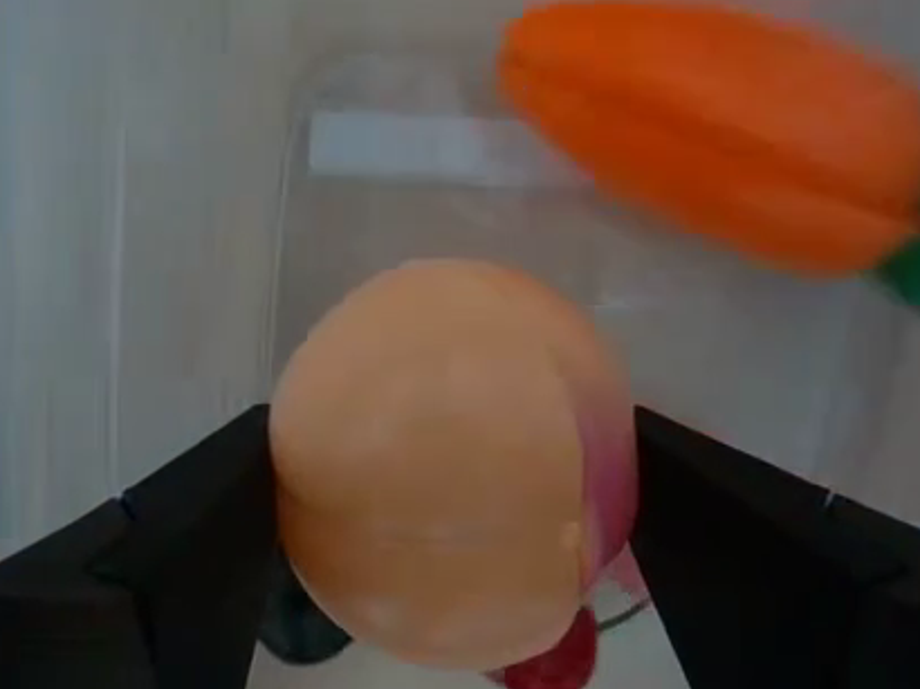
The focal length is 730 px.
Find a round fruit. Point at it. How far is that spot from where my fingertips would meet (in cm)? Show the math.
Where the fingertips would meet: pixel (451, 448), depth ≈ 11.0 cm
Round fruit: pixel (452, 461), depth ≈ 8.0 cm
Ahead = object depth - fingertip depth = 8.0 - 11.0 = -3.0 cm
Right of the fingertips ≈ -0.3 cm
Down from the fingertips ≈ -0.4 cm
Distance = √(ahead² + right² + down²) = √((-3.0)² + (-0.3)² + (-0.4)²) = 3.0 cm
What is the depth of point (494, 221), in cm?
14.6
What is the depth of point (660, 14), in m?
0.108
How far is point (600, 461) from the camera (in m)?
0.084
